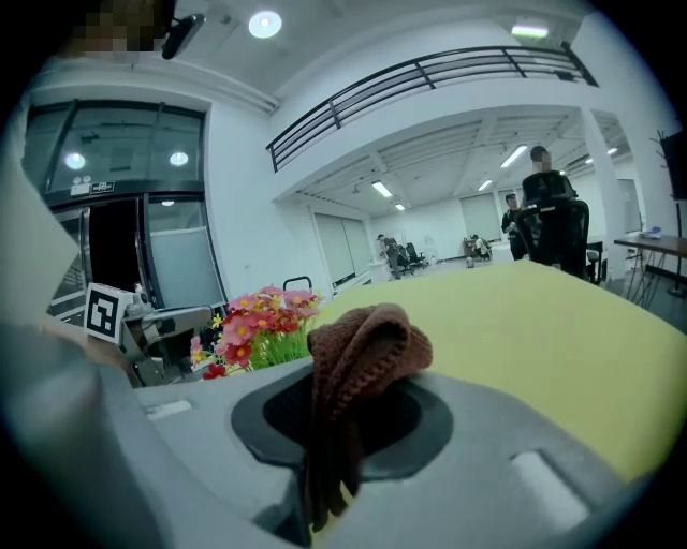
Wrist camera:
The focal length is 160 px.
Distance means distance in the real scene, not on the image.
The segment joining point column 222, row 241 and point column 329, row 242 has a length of 2.94 meters.
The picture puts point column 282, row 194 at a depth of 2.80 meters.
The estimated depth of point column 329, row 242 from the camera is 4.63 meters.
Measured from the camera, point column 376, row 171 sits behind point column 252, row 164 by 0.64 meters.
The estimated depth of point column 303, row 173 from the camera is 2.41 meters.
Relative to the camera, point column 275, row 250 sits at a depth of 2.86 meters.
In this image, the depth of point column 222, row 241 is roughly 2.05 meters.
